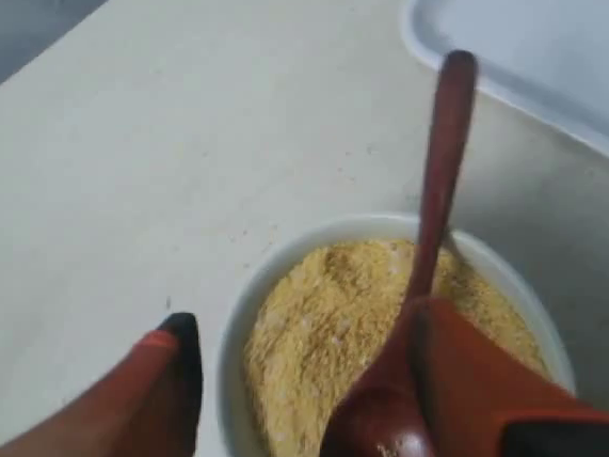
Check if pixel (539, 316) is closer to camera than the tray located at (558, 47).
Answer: yes
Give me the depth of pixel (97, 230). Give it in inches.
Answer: I'd estimate 12.7 inches.
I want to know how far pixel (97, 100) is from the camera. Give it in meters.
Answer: I'd say 0.349 meters.
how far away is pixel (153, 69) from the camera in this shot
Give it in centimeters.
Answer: 33.6 centimeters.
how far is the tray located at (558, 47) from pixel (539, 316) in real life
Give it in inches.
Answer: About 5.4 inches apart.
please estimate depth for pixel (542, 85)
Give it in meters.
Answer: Around 0.238 meters.
